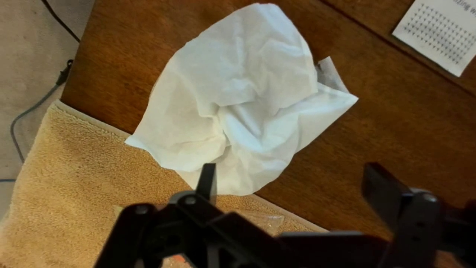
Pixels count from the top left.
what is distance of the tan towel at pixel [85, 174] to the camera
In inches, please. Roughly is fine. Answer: 11 inches
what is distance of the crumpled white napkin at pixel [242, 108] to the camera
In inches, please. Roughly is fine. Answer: 8 inches
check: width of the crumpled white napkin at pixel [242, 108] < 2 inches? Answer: no
